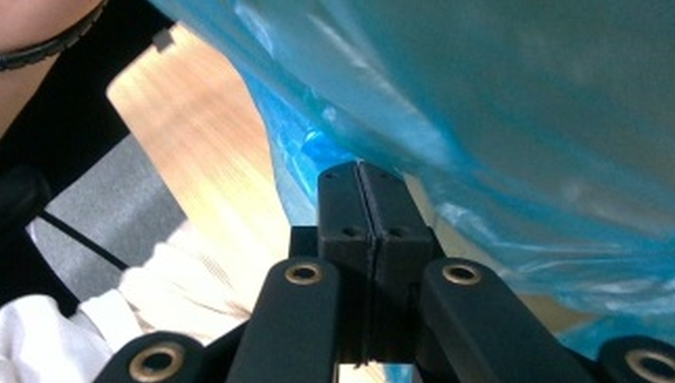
From the camera's viewpoint, the closer of the spot at (109, 287) and the spot at (3, 375) is the spot at (3, 375).
Looking at the spot at (157, 377) and the spot at (28, 300), the one further back is the spot at (28, 300).
The picture puts the spot at (130, 153) at a depth of 1625 mm.
In camera coordinates, the spot at (327, 114) has a depth of 124 mm.
In camera coordinates, the spot at (421, 176) has a depth of 138 mm.
Going straight from the spot at (157, 377) to the spot at (3, 375) covers 251 mm.
The direct distance between the spot at (109, 287) and the spot at (421, 176) works out to 1332 mm.
